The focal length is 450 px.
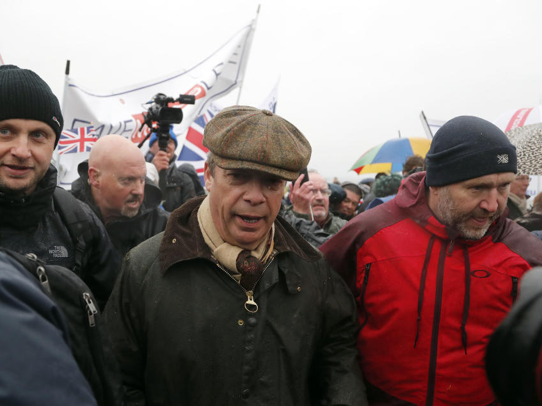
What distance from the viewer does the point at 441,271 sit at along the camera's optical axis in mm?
2190

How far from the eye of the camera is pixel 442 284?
7.13ft

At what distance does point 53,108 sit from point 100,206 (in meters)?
1.26

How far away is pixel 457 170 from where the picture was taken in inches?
87.7

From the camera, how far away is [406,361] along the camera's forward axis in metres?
2.16

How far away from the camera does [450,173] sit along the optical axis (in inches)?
89.0

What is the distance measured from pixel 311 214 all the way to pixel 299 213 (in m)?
0.11

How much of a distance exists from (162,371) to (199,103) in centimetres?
576

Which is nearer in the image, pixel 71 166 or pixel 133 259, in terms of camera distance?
pixel 133 259

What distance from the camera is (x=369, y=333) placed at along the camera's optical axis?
225 centimetres

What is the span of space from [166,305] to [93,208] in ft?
5.38

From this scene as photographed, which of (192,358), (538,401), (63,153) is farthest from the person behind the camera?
(63,153)

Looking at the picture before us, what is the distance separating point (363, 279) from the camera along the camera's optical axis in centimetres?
231

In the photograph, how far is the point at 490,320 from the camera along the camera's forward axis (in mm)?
2142

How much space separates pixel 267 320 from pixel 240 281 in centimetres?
20

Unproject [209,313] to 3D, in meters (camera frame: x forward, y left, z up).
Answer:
(1.82, 0.25, -0.45)

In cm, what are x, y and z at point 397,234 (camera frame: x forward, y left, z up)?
(234, -66, -17)

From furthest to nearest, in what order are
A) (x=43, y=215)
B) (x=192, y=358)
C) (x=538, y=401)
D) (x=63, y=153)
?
(x=63, y=153)
(x=43, y=215)
(x=192, y=358)
(x=538, y=401)

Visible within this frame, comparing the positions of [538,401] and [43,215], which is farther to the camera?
[43,215]

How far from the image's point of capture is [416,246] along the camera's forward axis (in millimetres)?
2279

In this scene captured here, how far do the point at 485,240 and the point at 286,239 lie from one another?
1.01 m

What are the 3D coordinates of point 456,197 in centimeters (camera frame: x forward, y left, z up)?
(227, -93, 3)

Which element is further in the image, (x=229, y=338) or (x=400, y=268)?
(x=400, y=268)
